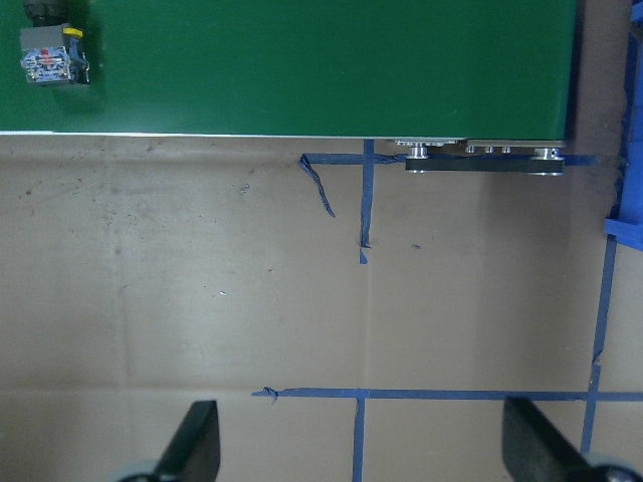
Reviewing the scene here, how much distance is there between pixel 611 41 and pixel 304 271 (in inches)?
13.87

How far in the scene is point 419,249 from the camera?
45.5cm

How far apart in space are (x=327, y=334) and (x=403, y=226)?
134 mm

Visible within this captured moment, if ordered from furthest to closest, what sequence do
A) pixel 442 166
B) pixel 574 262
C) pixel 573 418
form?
1. pixel 573 418
2. pixel 574 262
3. pixel 442 166

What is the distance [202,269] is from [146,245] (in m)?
0.060

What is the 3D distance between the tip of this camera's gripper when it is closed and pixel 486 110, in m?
0.283

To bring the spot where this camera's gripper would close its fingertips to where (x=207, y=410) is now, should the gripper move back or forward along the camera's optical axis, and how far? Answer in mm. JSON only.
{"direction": "back", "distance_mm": 23}

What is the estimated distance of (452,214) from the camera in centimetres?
44.8

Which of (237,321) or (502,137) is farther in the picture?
(237,321)

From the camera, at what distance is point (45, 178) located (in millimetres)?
448

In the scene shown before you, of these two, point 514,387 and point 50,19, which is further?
point 514,387

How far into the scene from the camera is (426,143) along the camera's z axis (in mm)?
385

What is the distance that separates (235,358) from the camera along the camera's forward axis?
47.8 cm

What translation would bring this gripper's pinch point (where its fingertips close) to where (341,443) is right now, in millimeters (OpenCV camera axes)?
(4, 158, 333)

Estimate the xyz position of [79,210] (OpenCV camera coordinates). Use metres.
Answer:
(-0.242, -0.027, 0.453)

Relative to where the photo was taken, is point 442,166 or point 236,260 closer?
point 442,166

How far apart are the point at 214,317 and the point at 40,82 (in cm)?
25.5

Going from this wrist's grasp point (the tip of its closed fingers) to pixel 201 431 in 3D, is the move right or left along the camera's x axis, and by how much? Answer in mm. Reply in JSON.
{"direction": "left", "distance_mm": 45}

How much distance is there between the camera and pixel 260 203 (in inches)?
17.69

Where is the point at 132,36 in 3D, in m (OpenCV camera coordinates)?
(-0.152, -0.157, 0.361)

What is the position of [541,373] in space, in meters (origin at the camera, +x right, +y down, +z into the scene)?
(0.219, 0.138, 0.475)

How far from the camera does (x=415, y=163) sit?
398 mm

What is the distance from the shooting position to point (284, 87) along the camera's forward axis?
0.364m

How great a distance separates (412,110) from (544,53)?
4.31 inches

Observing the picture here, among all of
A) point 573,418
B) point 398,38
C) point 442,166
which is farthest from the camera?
point 573,418

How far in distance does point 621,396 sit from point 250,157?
1.473ft

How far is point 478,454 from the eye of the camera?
19.37 inches
